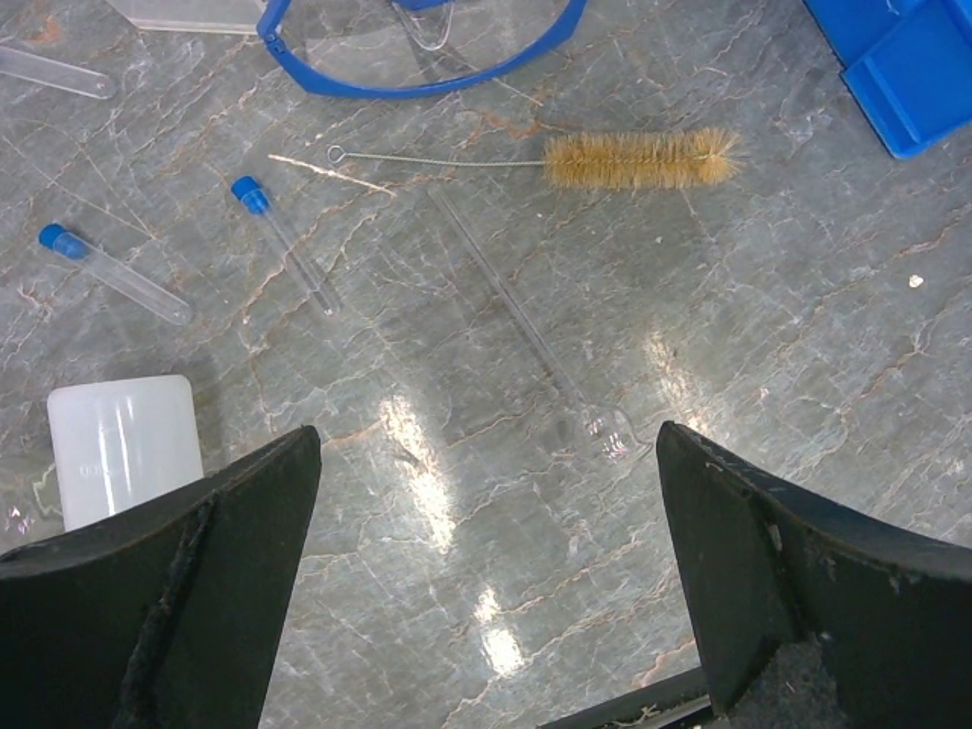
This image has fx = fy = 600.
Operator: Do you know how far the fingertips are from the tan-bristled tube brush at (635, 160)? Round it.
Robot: 8 inches
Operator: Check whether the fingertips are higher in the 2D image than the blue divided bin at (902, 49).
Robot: no
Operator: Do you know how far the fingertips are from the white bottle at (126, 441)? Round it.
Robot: 8 inches
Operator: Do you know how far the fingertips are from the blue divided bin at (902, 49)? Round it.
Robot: 11 inches
